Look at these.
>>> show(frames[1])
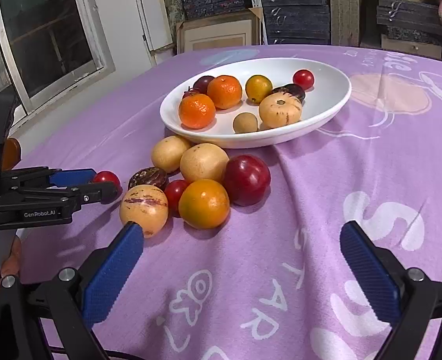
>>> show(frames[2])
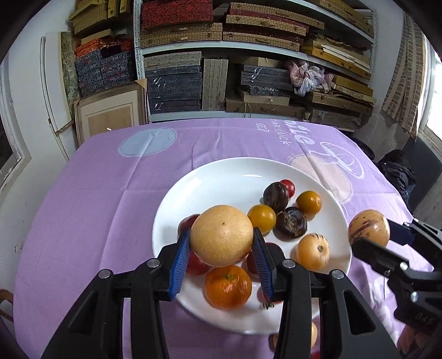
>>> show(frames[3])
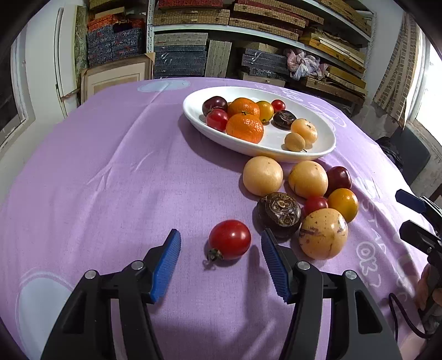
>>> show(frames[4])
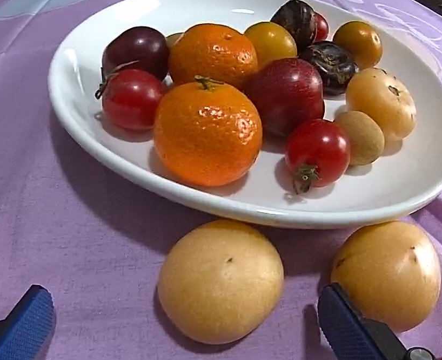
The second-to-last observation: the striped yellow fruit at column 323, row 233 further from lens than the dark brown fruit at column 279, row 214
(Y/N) N
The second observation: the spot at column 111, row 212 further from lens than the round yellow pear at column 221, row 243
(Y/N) Y
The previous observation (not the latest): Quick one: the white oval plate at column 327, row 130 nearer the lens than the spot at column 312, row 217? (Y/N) N
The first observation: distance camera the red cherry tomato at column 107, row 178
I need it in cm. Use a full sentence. The z-distance from the camera to the red cherry tomato at column 107, row 178 is 23.5 cm.
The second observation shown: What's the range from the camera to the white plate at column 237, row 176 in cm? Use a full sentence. The camera is separated from the white plate at column 237, row 176 by 27.9 cm.
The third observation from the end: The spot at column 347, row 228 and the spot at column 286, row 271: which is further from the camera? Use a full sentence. Ranking the spot at column 347, row 228 and the spot at column 286, row 271 by depth, the farther comes out as the spot at column 347, row 228.
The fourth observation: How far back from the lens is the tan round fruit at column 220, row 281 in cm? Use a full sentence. In camera coordinates, the tan round fruit at column 220, row 281 has a depth of 10.6 cm.
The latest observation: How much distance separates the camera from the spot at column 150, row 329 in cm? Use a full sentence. The camera is separated from the spot at column 150, row 329 by 11.5 cm.
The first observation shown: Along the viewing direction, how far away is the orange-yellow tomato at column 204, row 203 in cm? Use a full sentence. The distance between the lens and the orange-yellow tomato at column 204, row 203 is 17.3 cm.
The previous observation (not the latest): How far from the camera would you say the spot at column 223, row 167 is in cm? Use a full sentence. The camera sees the spot at column 223, row 167 at a depth of 19.9 cm.
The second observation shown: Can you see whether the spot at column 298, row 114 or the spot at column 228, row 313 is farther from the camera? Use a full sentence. Between the spot at column 298, row 114 and the spot at column 228, row 313, the more distant from the lens is the spot at column 298, row 114.
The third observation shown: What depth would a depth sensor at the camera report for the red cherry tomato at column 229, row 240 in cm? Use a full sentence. The image puts the red cherry tomato at column 229, row 240 at a depth of 10.7 cm.
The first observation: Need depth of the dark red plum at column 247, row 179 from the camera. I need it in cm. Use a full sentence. Measured from the camera, the dark red plum at column 247, row 179 is 18.3 cm away.
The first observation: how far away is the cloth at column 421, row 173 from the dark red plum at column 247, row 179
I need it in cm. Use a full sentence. The dark red plum at column 247, row 179 and the cloth at column 421, row 173 sit about 17.1 cm from each other.
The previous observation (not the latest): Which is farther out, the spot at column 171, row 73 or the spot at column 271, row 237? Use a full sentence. Between the spot at column 171, row 73 and the spot at column 271, row 237, the one lying at greater depth is the spot at column 171, row 73.
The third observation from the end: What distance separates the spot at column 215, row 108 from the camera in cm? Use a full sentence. The z-distance from the camera to the spot at column 215, row 108 is 115.9 cm.
